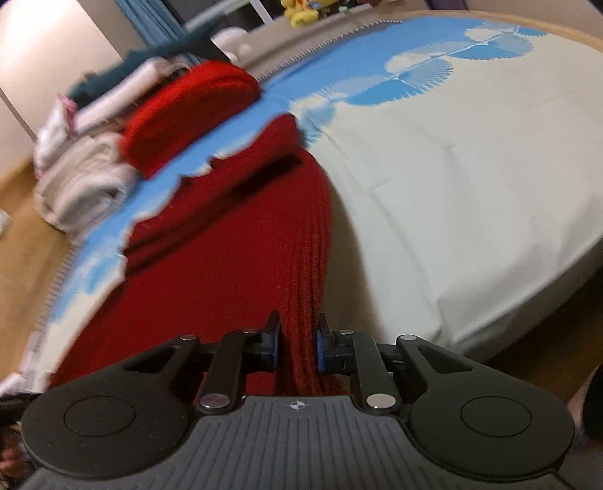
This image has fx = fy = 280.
1. I'd like the distance from the camera to point (421, 152).
0.330 m
2. camera-to-point (204, 98) minus camera-to-point (450, 232)?
0.617 m
3. Estimate the camera's range to point (363, 305).
0.238 m
4. Compute the depth of point (326, 100) in camera coordinates.
0.605 m
5. Depth reading at point (395, 269)?
0.243 m
6. Estimate how far point (395, 269) lies from point (363, 305) in the physical scene.
0.044 m
7. Please report the distance between the lens and point (473, 82).
0.380 m
